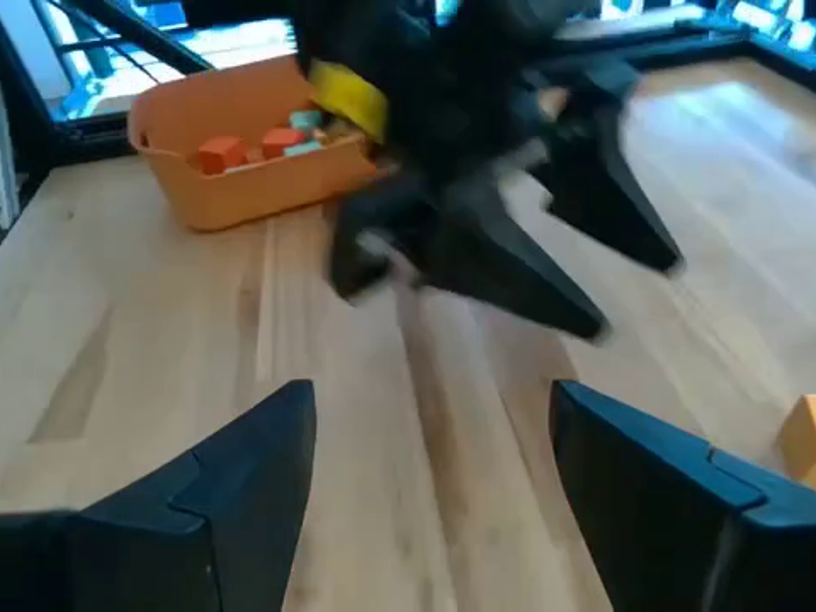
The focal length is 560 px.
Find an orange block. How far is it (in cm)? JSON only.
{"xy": [223, 153], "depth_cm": 46.6}
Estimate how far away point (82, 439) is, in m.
0.30
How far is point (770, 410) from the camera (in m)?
0.27
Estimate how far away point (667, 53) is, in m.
0.57
